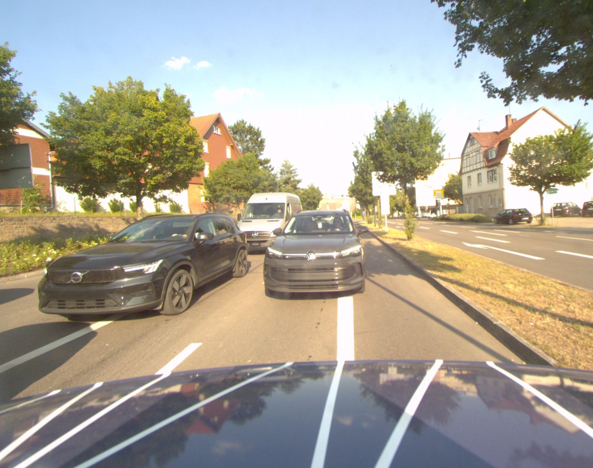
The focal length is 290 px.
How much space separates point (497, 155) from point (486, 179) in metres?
3.45

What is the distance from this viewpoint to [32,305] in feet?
15.0

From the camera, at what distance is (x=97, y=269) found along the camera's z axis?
4.51 metres

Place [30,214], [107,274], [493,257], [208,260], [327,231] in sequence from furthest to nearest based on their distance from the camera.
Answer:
[30,214] > [493,257] > [327,231] > [208,260] > [107,274]

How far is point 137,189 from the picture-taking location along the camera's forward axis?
1649 cm

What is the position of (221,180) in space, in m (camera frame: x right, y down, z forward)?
(-5.95, -4.58, 25.27)

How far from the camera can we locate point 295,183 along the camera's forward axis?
5038 centimetres

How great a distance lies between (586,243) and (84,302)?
16.4 meters

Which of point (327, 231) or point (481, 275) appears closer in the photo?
point (481, 275)

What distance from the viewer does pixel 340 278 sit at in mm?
4664

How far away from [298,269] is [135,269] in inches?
89.4

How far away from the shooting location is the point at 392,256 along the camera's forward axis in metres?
10.3

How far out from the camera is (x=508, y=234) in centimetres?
1596

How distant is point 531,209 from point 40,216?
139ft

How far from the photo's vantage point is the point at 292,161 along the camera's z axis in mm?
52858

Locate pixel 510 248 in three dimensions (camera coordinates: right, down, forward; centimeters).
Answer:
(865, 62, 1049)

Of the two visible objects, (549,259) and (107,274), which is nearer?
(107,274)

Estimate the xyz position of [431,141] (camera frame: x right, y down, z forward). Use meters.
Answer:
(5.75, -3.90, 11.24)

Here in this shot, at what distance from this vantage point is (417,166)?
1067 centimetres

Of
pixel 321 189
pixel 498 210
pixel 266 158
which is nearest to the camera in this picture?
pixel 498 210

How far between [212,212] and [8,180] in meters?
25.2

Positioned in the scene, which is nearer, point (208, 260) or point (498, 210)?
point (208, 260)

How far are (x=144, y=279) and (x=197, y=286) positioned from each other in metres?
1.19
